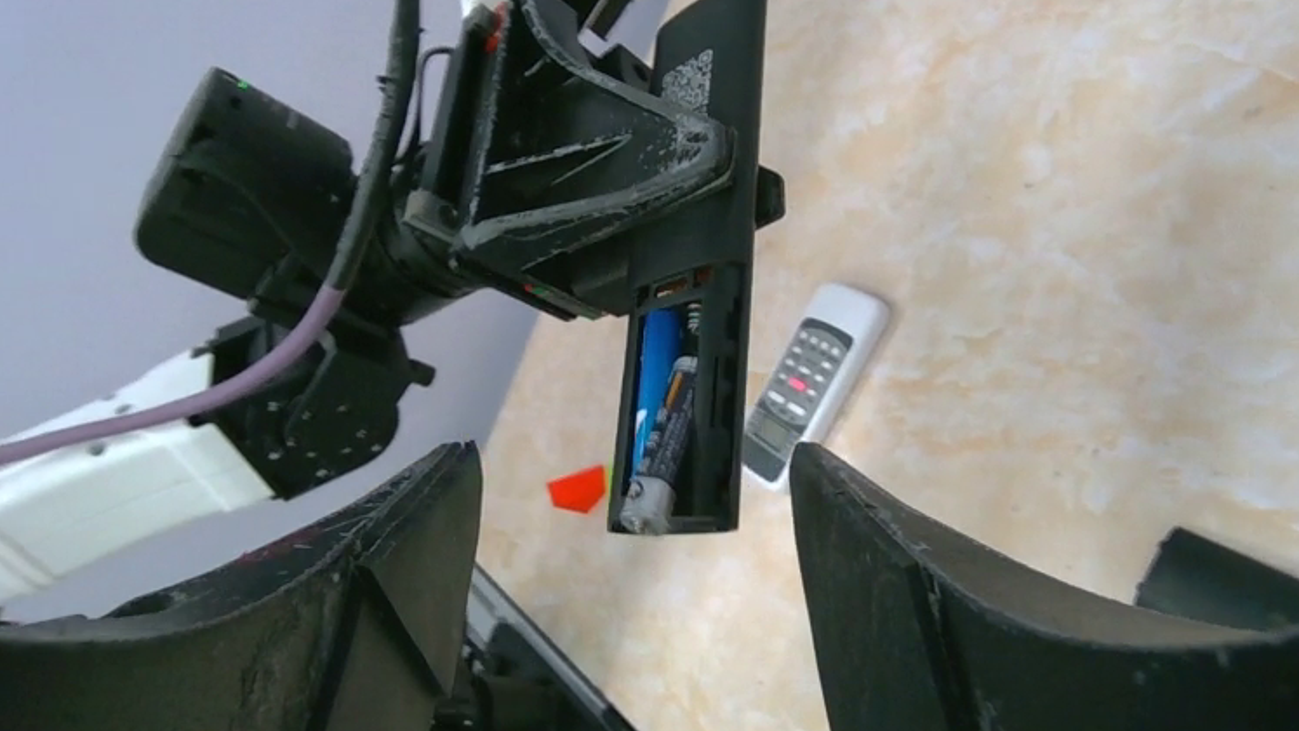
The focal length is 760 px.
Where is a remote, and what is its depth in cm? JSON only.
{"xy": [837, 333], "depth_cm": 46.1}
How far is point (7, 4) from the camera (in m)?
0.535
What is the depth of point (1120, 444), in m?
0.341
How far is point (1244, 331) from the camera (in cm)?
32.0
